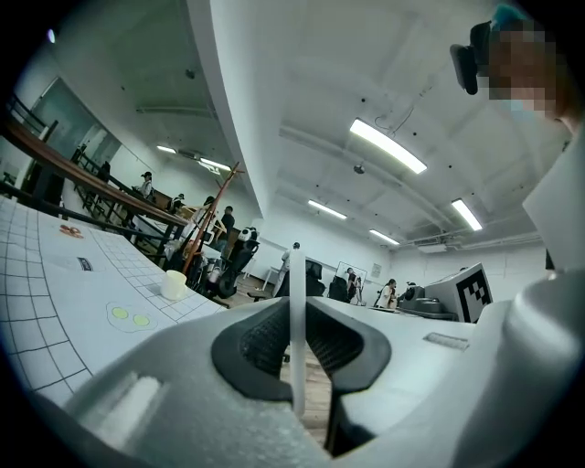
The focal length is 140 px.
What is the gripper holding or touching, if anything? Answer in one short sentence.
The gripper is holding a thin, white, upright stick that looks like a straw.
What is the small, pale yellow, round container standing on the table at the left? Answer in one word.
Cup
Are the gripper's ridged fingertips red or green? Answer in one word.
Black
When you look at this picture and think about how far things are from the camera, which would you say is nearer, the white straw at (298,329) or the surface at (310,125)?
The white straw at (298,329).
